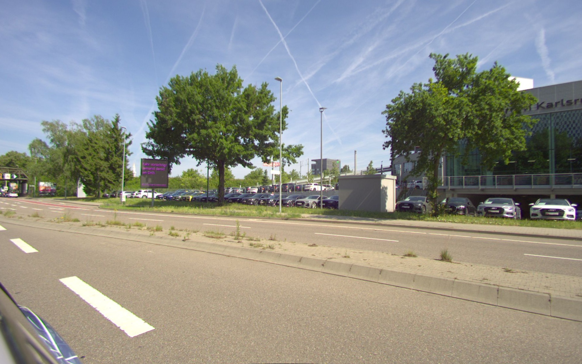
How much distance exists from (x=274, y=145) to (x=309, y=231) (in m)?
21.4

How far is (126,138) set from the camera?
4856cm

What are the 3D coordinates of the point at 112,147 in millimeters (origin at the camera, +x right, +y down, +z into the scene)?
(-27081, -5058, 47006)

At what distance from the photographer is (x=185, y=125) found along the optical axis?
2500cm

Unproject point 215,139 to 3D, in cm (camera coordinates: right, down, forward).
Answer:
(-570, -326, 2422)

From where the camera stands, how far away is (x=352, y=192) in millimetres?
23133

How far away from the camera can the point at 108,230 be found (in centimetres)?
964

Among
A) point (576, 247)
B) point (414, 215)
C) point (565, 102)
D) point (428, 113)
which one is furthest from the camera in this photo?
point (565, 102)

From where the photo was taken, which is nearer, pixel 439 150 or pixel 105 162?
pixel 439 150

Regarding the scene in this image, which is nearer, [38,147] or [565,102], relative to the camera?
[565,102]

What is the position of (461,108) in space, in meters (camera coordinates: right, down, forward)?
(8.17, -3.28, 14.11)

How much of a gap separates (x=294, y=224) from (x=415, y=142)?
7412 millimetres

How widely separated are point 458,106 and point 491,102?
161cm

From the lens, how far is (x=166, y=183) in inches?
1160

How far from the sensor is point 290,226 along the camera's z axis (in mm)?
13930

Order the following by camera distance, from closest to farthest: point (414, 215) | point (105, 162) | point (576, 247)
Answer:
1. point (576, 247)
2. point (414, 215)
3. point (105, 162)

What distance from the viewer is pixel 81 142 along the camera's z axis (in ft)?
175

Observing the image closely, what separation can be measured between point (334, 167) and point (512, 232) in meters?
45.9

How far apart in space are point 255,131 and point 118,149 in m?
32.5

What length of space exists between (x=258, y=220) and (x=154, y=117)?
17.5 meters

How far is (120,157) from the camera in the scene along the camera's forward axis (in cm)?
4854

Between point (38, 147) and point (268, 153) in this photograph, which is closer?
point (268, 153)

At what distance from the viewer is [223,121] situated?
26486mm
